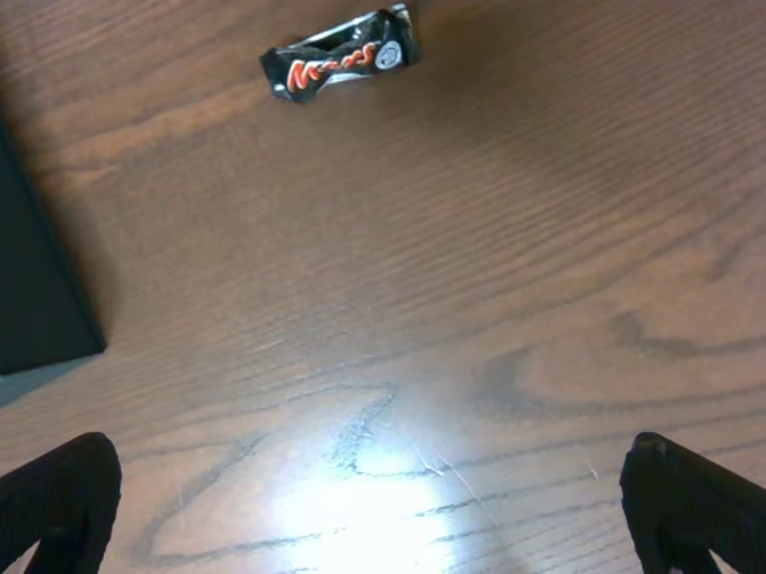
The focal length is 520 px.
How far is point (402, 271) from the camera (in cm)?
28.9
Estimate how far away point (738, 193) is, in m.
0.265
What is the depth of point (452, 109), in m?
0.284
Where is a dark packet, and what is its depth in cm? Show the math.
Position in the image: (367, 47)
Edge pixels: (270, 81), (413, 31)
Apparent span = √((413 - 270)² + (81 - 31)²) = 151 px
True span ≈ 8.1 cm
Distance from the camera = focal length · true span / apparent span = 520 · 8.1 / 151 = 27.9 cm
